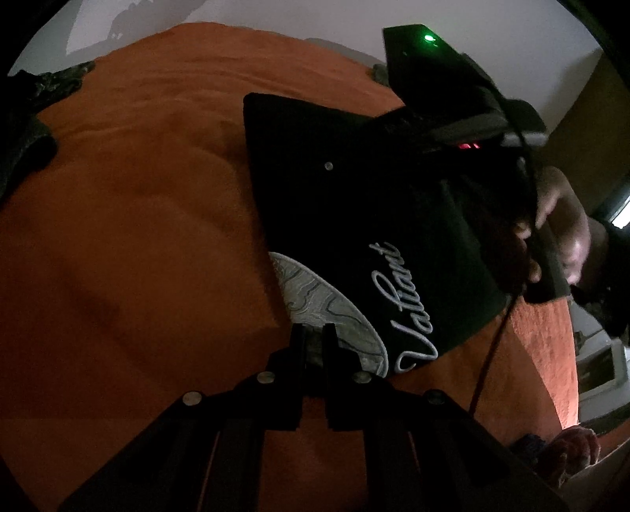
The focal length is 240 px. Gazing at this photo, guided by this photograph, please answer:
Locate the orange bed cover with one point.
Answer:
(138,236)

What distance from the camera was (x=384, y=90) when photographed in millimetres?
536

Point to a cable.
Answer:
[488, 354]

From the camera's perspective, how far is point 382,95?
0.500 meters

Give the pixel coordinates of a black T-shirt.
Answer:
(354, 204)
